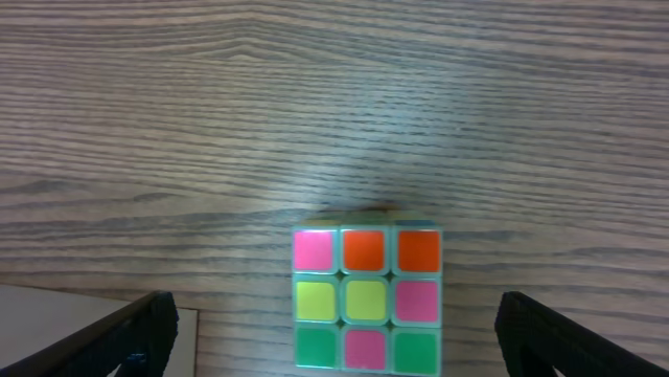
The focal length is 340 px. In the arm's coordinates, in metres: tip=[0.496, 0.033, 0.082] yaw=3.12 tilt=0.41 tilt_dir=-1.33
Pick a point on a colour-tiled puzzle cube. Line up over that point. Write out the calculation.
Colour-tiled puzzle cube: at (366, 251)
Going straight down, the gripper lands at: (340, 278)
Gap right in the picture ≈ 0.009 m
Gap up in the picture ≈ 0.010 m
Picture right, in the arm's axes = (cos(yaw), sin(yaw)) = (cos(3.12), sin(3.12)) = (-1.000, 0.022)
Picture up, in the arm's axes = (-sin(yaw), cos(yaw)) = (-0.022, -1.000)
Move = gap right * picture right + gap up * picture up = 0.009 * (-1.000, 0.022) + 0.010 * (-0.022, -1.000) = (-0.009, -0.010) m
New position = tip + move = (0.496, 0.033) + (-0.009, -0.010) = (0.487, 0.023) m
Distance to move = sqrt((-0.009)^2 + (-0.010)^2) = 0.013 m
Lined up before the move (within 0.02 m)? 0.013 < 0.02, so yes
